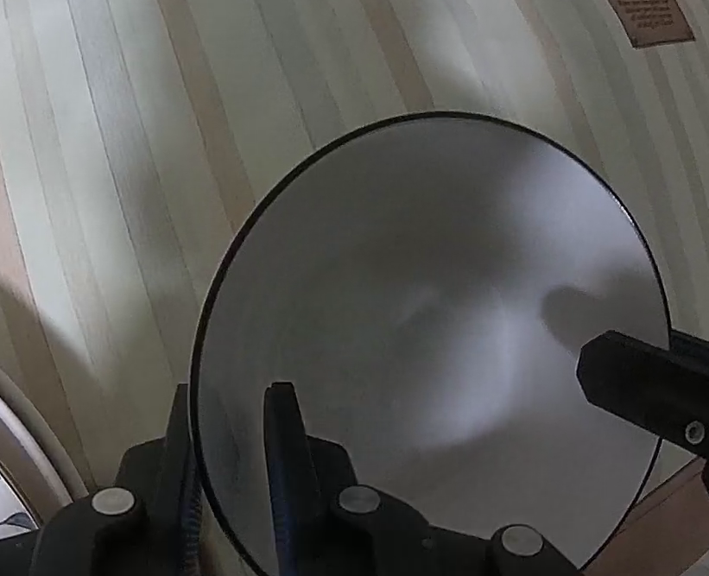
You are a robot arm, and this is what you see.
Looking through the camera, point (x=15, y=316) is about 17.8 cm away.
Point (x=174, y=37) lies at a distance from point (x=74, y=451) of about 17.7 cm.
Point (x=552, y=438) appears at a camera distance of 14.5 cm.
